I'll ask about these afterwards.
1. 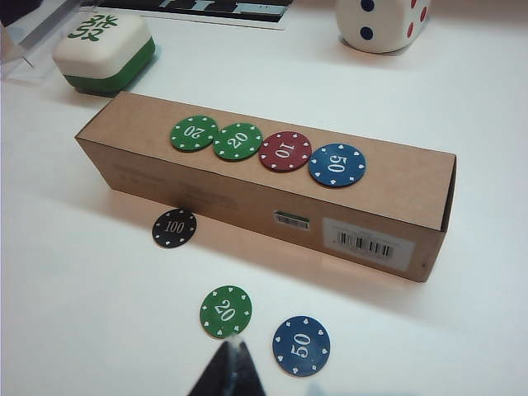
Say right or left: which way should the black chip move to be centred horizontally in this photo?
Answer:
Right.
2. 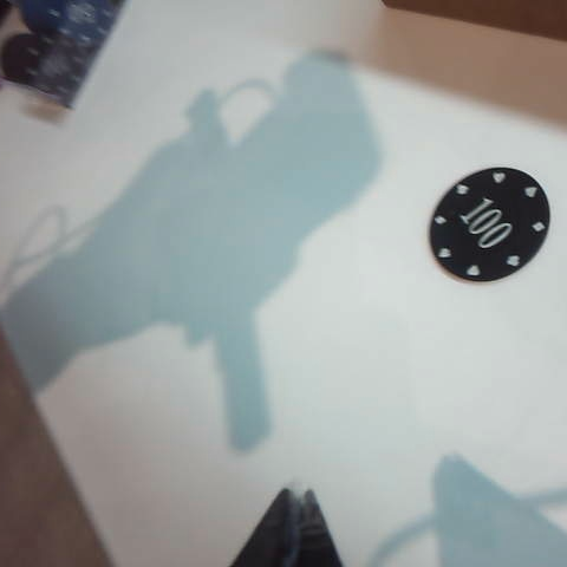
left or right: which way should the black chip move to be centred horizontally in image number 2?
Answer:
Left.
